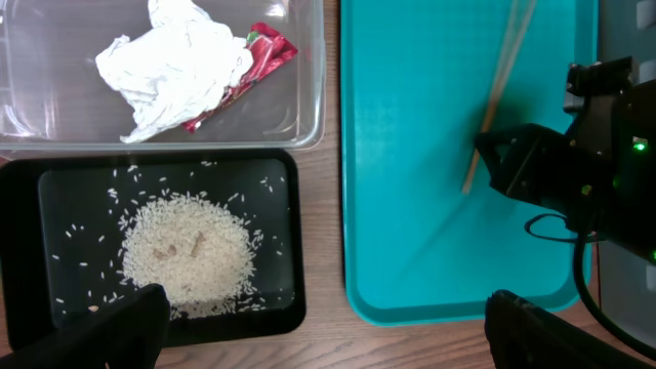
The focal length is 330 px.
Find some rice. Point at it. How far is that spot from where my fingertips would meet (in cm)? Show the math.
Where the fingertips would meet: pixel (325, 303), depth: about 9.5 cm
Rice: pixel (201, 268), depth: about 35.4 cm
Forward = object depth - fingertip depth = 35.4 - 9.5 = 25.9 cm
Right of the fingertips: about -13.5 cm
Down from the fingertips: about 5.4 cm
Distance = sqrt(forward^2 + right^2 + down^2) = sqrt(25.9^2 + (-13.5)^2 + 5.4^2) = 29.7 cm
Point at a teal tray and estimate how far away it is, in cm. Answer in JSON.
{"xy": [441, 249], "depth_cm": 38.9}
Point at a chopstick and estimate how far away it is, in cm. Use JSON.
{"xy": [504, 65], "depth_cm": 38.6}
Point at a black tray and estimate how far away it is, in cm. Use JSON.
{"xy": [53, 194], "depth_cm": 33.1}
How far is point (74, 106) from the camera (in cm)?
33.0
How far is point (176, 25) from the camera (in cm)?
30.6
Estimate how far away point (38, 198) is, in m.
0.33
